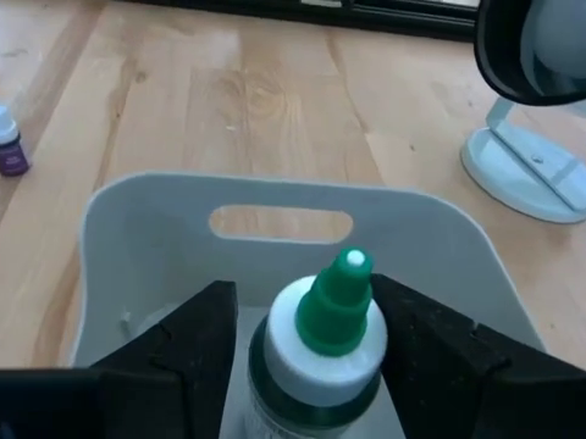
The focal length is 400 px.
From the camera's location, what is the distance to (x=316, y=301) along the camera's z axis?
0.248 ft

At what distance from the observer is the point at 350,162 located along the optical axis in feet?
0.969

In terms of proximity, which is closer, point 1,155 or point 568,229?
point 1,155

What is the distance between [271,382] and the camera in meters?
0.085

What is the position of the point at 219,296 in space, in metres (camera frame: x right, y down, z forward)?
(-0.017, 0.017, 0.087)

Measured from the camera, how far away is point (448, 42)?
49.3 cm

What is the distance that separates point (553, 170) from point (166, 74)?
1.040 ft

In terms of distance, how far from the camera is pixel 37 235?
200 millimetres

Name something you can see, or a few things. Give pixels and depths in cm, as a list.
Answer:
- green-capped food coloring bottle (325, 329): 7.6 cm
- big white cylinder (568, 49): 22.7 cm
- white shoulder (280, 354): 7.9 cm

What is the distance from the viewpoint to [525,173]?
0.309m

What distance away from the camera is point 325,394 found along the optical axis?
0.259 feet

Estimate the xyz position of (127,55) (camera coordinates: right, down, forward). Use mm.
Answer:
(-146, -145, 339)

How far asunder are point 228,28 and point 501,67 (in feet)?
0.905

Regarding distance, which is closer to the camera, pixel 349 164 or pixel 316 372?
pixel 316 372

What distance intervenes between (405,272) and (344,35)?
14.32 inches

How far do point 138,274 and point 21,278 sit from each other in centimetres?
7.2

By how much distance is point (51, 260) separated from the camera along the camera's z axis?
19.3cm

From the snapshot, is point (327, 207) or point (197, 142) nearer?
point (327, 207)
